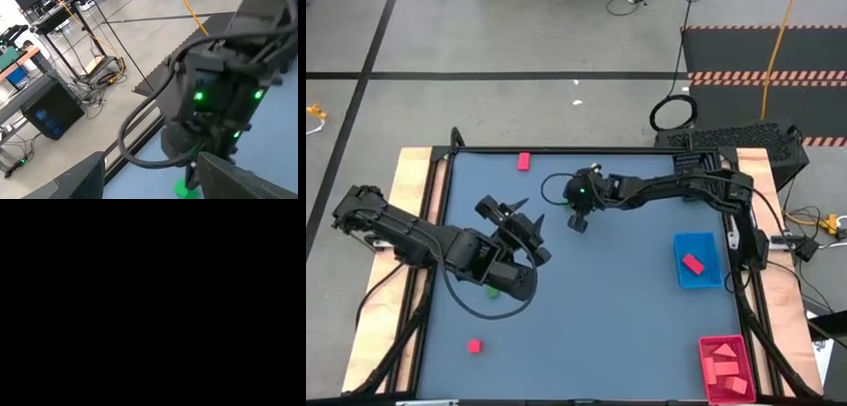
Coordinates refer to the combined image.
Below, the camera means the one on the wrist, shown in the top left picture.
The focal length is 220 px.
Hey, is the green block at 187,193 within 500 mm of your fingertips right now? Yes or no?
Yes.
